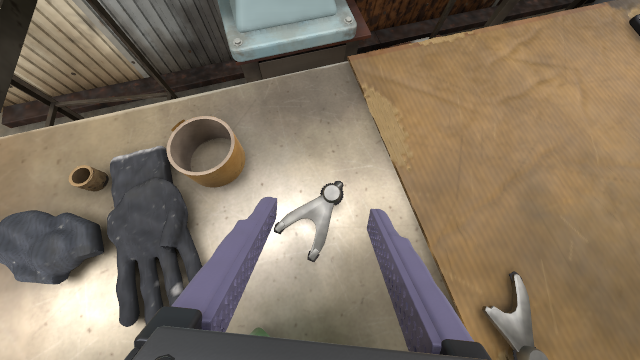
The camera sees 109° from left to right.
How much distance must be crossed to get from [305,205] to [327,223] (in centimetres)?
3.1

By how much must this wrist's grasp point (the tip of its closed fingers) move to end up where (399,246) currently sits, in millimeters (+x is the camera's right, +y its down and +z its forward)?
(39, 10, -48)

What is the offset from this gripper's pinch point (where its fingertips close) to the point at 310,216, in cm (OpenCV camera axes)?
(-1.2, 1.5, 8.3)

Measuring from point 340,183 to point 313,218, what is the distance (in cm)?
4.8

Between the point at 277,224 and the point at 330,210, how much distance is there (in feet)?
0.20

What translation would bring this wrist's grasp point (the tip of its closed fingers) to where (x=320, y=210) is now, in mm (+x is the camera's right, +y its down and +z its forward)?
(-1, 9, 83)

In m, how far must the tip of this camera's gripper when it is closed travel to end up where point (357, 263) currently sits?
0.11

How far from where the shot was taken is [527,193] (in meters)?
0.27

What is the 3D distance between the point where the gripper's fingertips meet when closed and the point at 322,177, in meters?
0.11

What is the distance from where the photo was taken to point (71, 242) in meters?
0.22

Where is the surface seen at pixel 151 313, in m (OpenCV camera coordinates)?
(-0.155, 0.123, 0.212)

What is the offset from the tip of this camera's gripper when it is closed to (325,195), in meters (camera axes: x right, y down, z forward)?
(0.004, -0.008, 0.077)

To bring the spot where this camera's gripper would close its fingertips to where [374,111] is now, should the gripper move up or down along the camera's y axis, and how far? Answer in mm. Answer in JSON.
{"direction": "up", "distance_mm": 114}

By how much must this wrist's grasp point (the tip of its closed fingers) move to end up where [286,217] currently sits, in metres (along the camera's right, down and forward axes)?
(-0.038, 0.016, 0.084)

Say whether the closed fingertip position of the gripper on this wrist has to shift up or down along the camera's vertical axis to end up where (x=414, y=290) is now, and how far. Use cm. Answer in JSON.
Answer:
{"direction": "down", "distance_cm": 1.9}

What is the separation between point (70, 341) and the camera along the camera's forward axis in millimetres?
215

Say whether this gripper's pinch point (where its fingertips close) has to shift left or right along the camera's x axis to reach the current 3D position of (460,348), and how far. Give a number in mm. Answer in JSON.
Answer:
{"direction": "right", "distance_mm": 39}

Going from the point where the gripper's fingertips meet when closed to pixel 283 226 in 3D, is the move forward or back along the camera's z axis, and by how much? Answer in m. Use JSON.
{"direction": "forward", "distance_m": 0.082}

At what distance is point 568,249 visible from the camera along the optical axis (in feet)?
0.83

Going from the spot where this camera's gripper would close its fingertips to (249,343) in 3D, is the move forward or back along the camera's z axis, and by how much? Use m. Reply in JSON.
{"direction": "back", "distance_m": 0.114}
